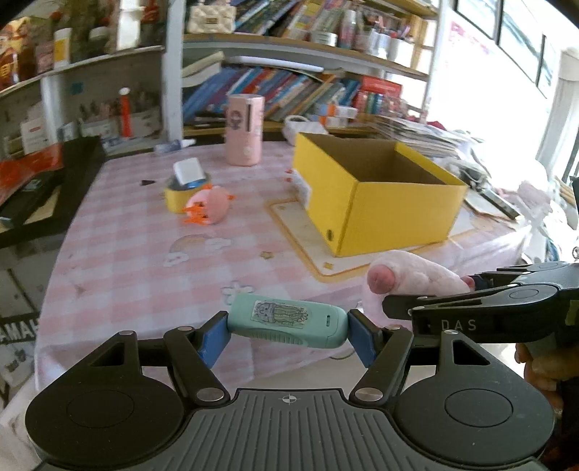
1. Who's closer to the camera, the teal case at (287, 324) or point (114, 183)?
The teal case at (287, 324) is closer.
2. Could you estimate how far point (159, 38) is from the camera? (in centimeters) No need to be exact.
It's about 52 cm away.
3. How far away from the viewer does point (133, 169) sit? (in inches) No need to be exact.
Close to 22 in.
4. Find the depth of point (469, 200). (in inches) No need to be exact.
Maybe 24 in.
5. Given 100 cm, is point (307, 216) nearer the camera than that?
yes
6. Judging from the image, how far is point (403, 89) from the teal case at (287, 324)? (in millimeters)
Approximately 1180 mm.
